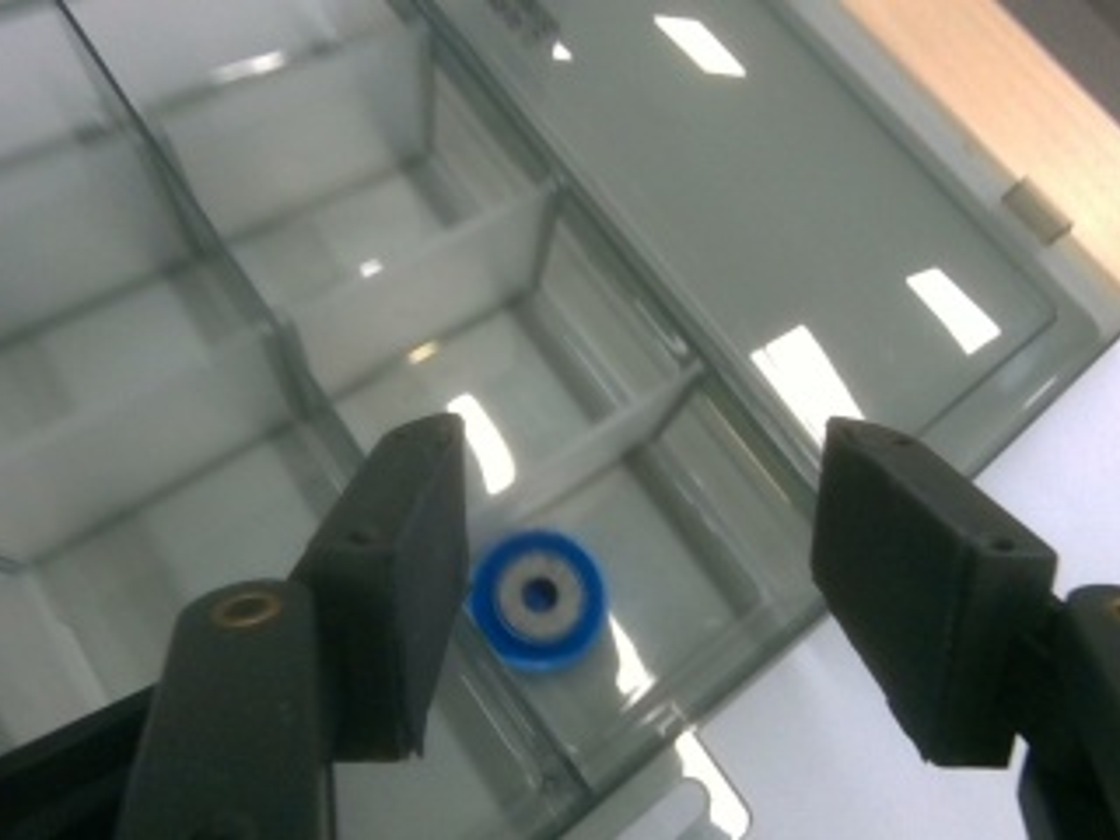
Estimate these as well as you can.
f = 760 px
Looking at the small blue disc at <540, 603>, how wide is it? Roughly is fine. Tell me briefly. Width-wise, the small blue disc at <540, 603> comes in at 1 inch.
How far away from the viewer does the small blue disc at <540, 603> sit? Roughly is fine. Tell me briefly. The camera sees the small blue disc at <540, 603> at a depth of 6 inches.
